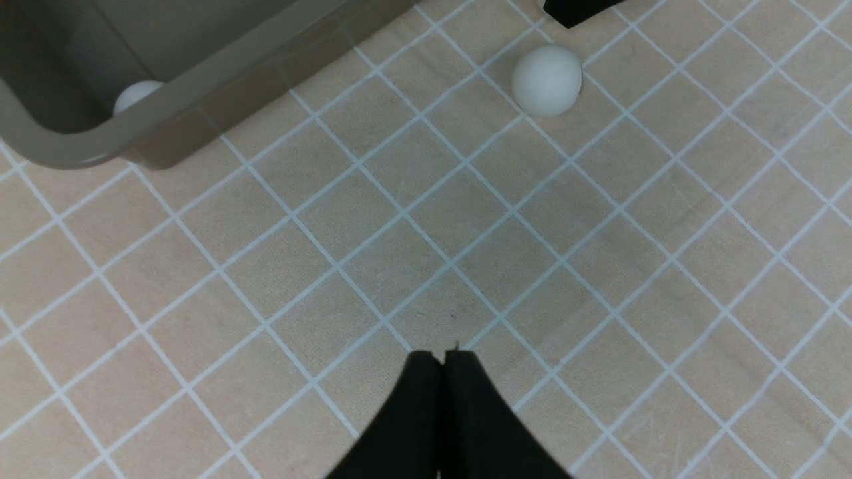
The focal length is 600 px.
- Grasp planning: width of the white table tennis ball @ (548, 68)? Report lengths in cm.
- Approx. 3.8 centimetres.
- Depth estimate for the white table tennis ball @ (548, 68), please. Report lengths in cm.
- Approx. 32.9 centimetres.
